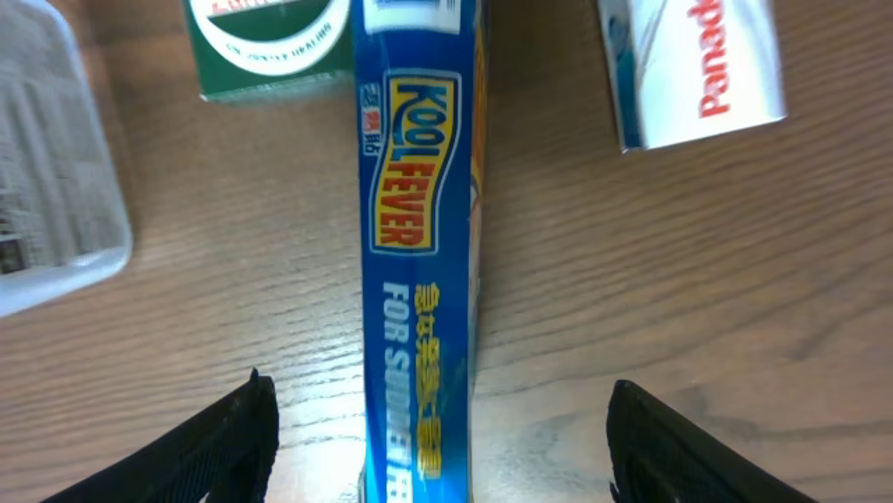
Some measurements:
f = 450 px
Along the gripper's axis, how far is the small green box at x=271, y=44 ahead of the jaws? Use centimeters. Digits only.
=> 10.0
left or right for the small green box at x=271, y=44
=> left
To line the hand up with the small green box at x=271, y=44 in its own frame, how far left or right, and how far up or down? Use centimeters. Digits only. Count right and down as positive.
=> -6.0, -7.1
